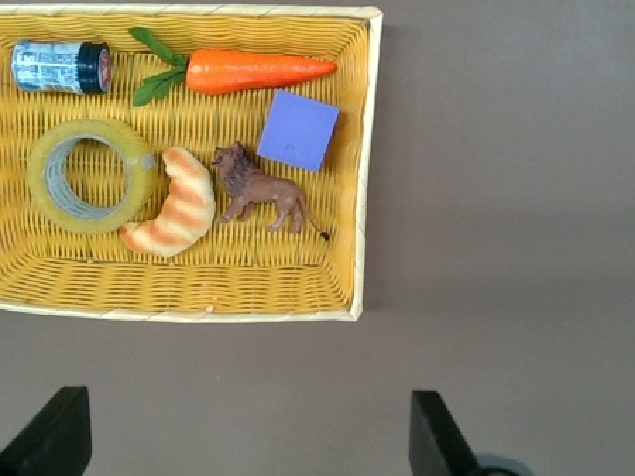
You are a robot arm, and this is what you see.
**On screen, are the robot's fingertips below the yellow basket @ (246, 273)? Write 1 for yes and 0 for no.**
1

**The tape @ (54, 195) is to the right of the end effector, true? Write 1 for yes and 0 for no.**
0

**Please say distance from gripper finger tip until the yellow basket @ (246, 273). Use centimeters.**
41.3

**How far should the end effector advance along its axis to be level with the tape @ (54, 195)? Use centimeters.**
36.9

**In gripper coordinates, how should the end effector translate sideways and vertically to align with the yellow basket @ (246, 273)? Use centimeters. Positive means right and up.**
[-3.3, -6.0]

